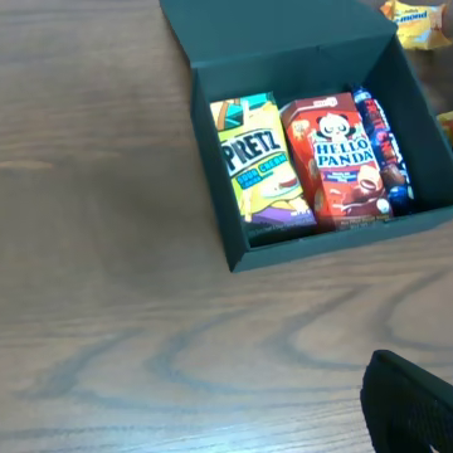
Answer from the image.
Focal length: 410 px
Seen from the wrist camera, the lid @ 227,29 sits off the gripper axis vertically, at 7 cm up.
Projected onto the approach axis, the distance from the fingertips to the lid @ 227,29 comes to 38 cm.
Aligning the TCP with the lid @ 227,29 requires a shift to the right.
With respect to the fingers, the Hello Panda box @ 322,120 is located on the right.
